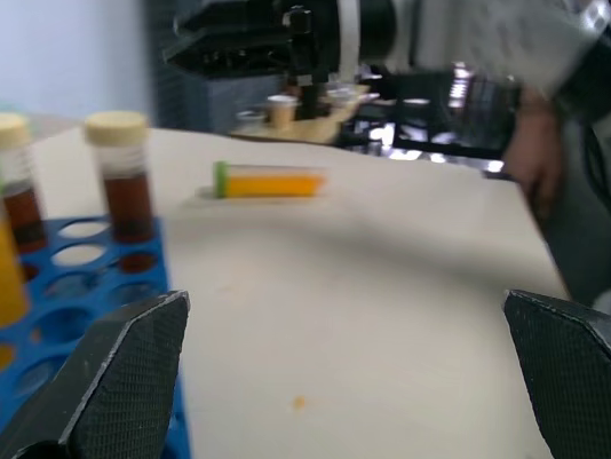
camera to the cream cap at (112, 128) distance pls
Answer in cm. It's roughly 24.5 cm from the lens.
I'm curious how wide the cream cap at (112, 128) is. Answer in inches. Approximately 1.3 in.
